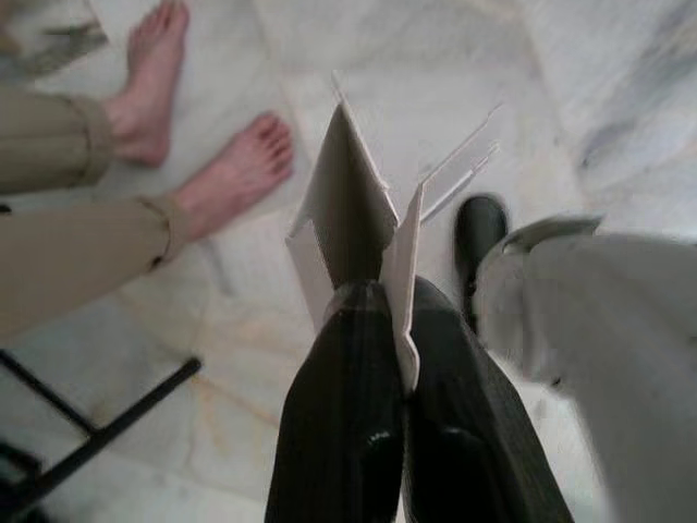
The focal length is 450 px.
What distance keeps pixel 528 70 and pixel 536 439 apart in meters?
0.613

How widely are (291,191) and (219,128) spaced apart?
146 mm

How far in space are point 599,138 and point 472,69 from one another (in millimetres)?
188

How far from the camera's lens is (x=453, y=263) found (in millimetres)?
612

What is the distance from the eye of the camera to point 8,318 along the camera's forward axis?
0.345m

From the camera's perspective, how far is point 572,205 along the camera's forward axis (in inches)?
22.83

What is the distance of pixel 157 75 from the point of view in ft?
2.019

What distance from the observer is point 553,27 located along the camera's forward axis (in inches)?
22.04

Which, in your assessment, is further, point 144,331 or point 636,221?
point 144,331

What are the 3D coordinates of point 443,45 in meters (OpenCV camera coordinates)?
(0.123, -0.289, 0.584)

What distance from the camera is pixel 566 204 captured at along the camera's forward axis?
581mm

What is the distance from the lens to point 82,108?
528mm

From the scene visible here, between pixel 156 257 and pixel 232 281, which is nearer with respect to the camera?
pixel 156 257

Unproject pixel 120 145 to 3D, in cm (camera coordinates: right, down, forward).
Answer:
(-30.9, -15.6, 58.7)

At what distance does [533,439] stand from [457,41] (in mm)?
620

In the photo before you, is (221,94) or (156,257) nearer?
(156,257)

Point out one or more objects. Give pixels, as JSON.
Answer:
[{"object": "white cardboard box", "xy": [345, 214]}]

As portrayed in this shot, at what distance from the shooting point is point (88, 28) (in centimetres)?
67.8
